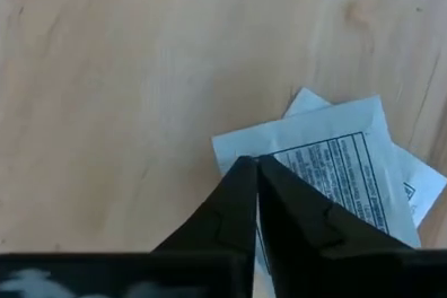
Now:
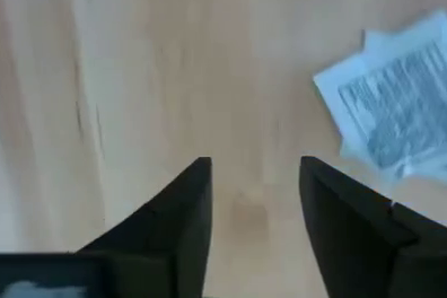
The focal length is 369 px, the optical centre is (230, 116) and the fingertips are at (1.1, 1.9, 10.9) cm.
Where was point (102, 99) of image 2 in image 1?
out of view
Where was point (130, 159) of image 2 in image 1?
out of view
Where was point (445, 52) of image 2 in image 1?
[372, 143]
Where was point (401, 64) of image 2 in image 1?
[320, 149]
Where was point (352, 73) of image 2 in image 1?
[261, 145]
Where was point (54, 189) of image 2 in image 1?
out of view
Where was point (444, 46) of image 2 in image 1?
[372, 133]
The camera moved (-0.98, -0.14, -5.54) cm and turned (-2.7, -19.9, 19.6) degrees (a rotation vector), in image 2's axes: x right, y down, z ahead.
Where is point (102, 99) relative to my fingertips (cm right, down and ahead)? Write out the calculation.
In image 1: out of view, so can't triangulate
Depth by eye ≈ 18.1 cm
Right of the camera = (x - centre x) · depth / focal length = (102 - 230) · 18.1 / 369 = -6.3 cm
Down from the camera = (y - centre y) · depth / focal length = (99 - 116) · 18.1 / 369 = -0.8 cm
Offset = (right, down, depth) - fingertips = (-6.3, -0.8, 18.1) - (1.1, 1.9, 10.9) = (-7.4, -2.7, 7.2) cm
Would the fingertips close on that exact spot? no
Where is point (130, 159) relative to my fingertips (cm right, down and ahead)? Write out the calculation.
In image 1: out of view, so can't triangulate
Depth by eye ≈ 18.2 cm
Right of the camera = (x - centre x) · depth / focal length = (130 - 230) · 18.2 / 369 = -4.9 cm
Down from the camera = (y - centre y) · depth / focal length = (159 - 116) · 18.2 / 369 = 2.1 cm
Offset = (right, down, depth) - fingertips = (-4.9, 2.1, 18.2) - (1.1, 1.9, 10.9) = (-6.0, 0.2, 7.3) cm
Would the fingertips close on that exact spot? no
